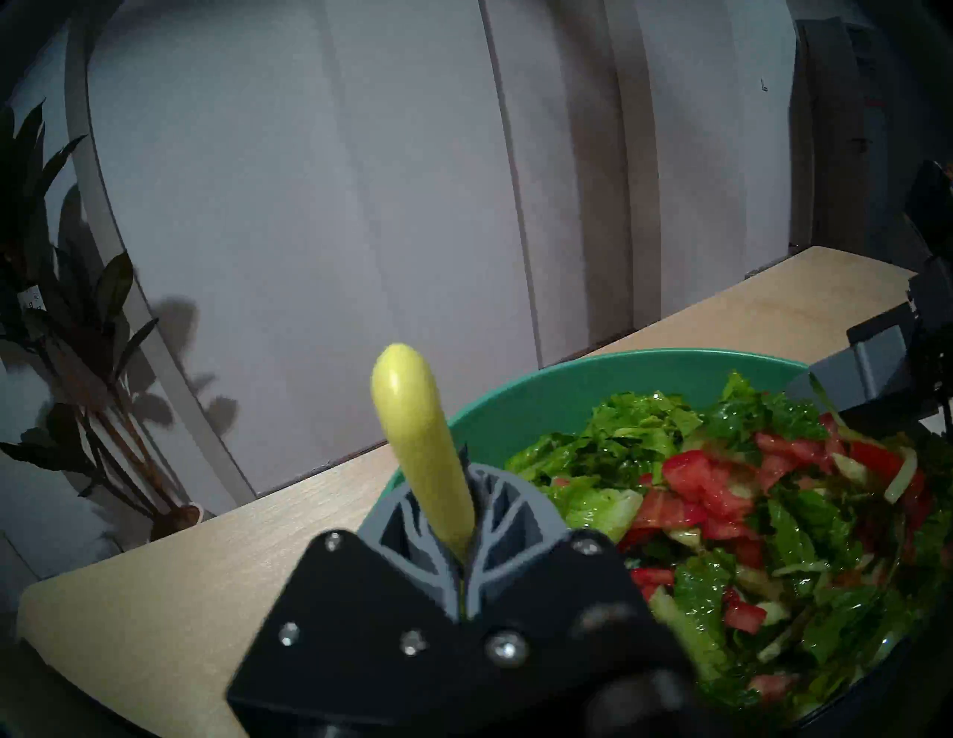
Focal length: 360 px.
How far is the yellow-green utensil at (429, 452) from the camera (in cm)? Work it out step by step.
Physical span ≈ 1.2 cm
Edge pixels: (398, 463), (453, 445)
Apparent span = √((453 - 398)² + (463 - 445)²) = 58 px
Distance from the camera = focal length · physical span / apparent span = 360 · 1.2 / 58 = 7.4 cm
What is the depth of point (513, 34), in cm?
124.3
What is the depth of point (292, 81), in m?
0.999
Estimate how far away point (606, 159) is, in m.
1.608
